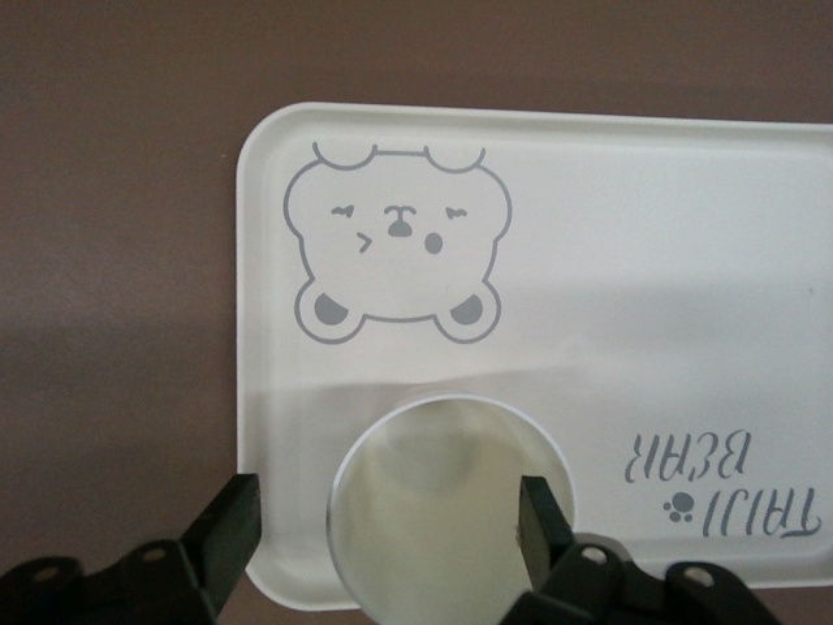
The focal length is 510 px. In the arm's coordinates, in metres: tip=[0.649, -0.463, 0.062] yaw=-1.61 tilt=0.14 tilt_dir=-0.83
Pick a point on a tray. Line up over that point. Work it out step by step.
Tray: at (625, 261)
Spot straight below the gripper: (384, 456)
Gap right in the picture ~ 0.117 m
Gap up in the picture ~ 0.089 m
Picture right, in the arm's axes = (cos(yaw), sin(yaw)) = (cos(-1.61), sin(-1.61)) = (-0.039, -0.999)
Picture up, in the arm's axes = (-sin(yaw), cos(yaw)) = (0.999, -0.039)
Move = gap right * picture right + gap up * picture up = 0.117 * (-0.039, -0.999) + 0.089 * (0.999, -0.039) = (0.084, -0.120) m
New position = tip + move = (0.649, -0.463) + (0.084, -0.120) = (0.733, -0.583) m
Length of the move = sqrt(0.084**2 + (-0.120)**2) = 0.146 m
Lined up before the move (within 0.02 m)? 0.146 >= 0.02, so no
